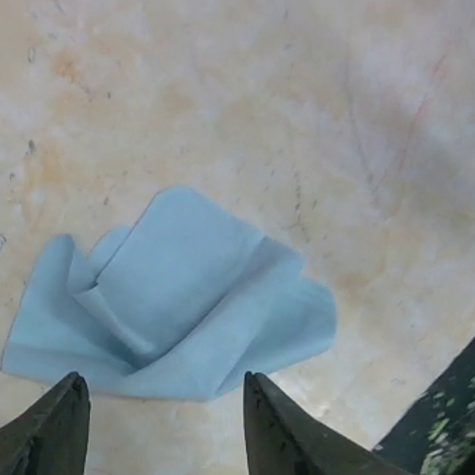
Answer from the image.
Input: Measure how far the small light-blue cloth at pixel <186, 301> is from the gripper's fingertips.
A: 0.8 in
B: 0.4 in
C: 1.6 in
D: 3.1 in
Output: D
